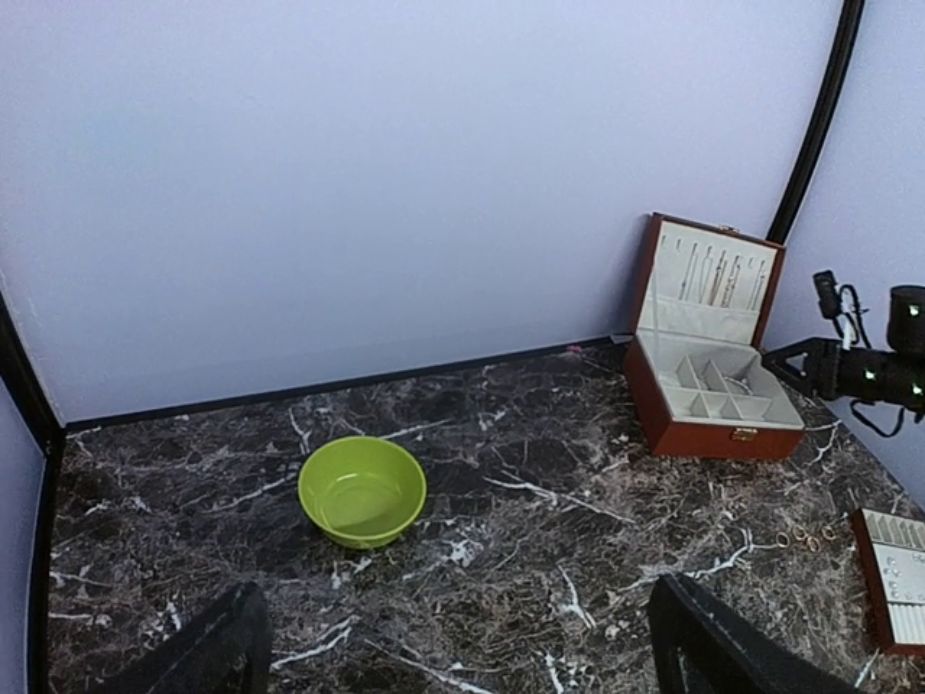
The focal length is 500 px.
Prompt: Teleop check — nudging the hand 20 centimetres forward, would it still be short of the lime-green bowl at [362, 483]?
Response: Yes.

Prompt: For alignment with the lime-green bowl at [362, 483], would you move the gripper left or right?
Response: Left.

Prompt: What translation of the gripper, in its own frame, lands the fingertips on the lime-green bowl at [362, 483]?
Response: 9.0 centimetres left, 22.0 centimetres down and 30.8 centimetres forward.

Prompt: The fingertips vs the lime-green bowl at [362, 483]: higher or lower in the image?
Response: Lower.

